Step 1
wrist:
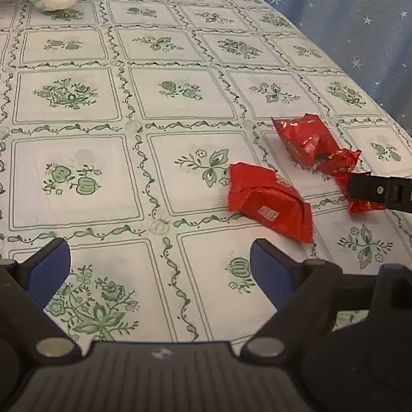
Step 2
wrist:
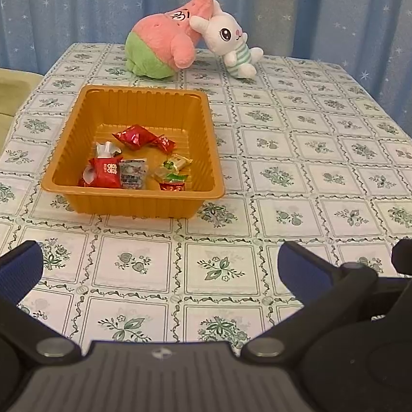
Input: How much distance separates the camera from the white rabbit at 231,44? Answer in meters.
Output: 0.764 m
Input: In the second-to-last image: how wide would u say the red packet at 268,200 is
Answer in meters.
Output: 0.032 m
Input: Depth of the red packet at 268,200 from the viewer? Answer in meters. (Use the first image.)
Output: 0.222 m
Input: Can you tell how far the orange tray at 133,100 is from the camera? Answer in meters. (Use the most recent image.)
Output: 0.613 m
